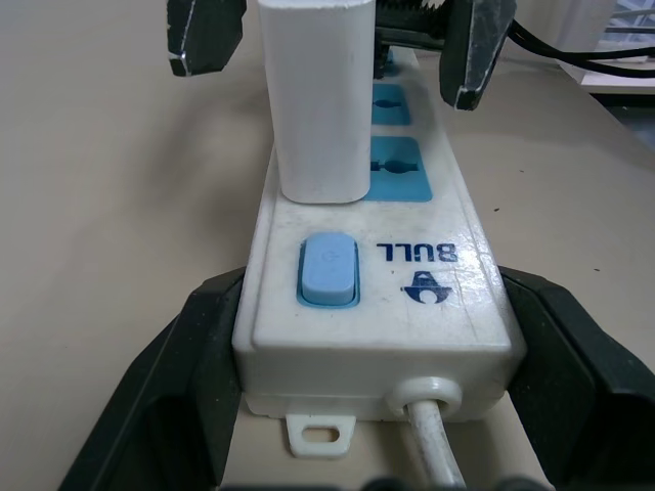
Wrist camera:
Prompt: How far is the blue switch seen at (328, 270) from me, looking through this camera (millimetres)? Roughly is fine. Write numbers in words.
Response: eighty-four millimetres

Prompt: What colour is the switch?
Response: The switch is light blue.

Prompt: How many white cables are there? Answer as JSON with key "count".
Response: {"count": 1}

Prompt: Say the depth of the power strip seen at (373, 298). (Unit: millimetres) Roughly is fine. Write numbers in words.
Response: eighty-four millimetres

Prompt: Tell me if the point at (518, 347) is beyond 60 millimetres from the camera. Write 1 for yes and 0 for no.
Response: 1

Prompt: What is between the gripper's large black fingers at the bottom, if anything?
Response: A white power strip is between the large black fingers, which appear to be touching its sides.

